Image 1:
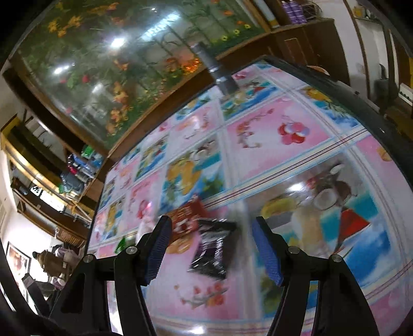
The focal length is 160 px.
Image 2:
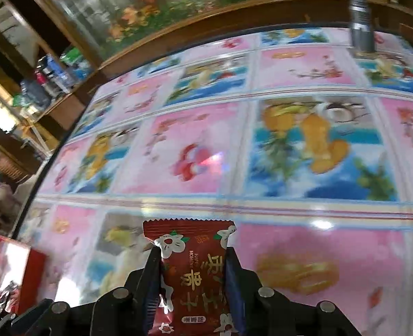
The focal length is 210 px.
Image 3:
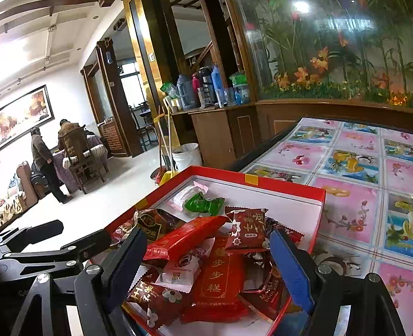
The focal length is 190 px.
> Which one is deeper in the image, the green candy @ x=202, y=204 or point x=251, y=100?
point x=251, y=100
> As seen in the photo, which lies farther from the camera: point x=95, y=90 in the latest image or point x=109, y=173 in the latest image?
point x=95, y=90 in the latest image
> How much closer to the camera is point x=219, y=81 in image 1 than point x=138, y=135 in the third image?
353.0 centimetres
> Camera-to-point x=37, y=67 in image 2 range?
about 122.9 centimetres
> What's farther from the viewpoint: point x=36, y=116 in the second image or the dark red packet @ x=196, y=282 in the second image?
point x=36, y=116 in the second image
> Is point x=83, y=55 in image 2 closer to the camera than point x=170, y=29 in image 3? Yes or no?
yes
